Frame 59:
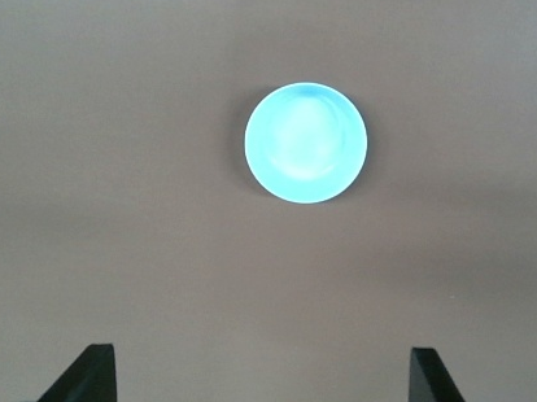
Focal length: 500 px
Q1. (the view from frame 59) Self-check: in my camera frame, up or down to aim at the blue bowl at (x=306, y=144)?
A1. up

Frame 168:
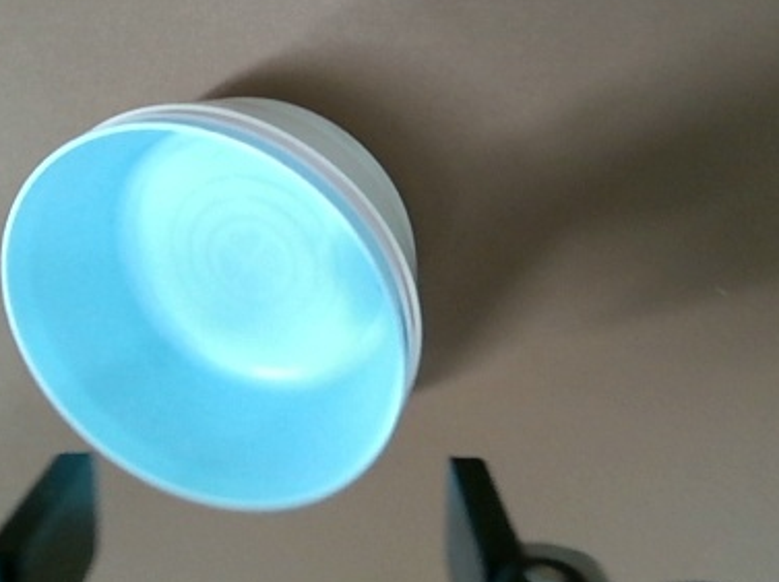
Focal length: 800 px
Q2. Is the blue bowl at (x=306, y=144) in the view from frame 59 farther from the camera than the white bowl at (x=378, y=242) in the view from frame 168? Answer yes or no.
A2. yes

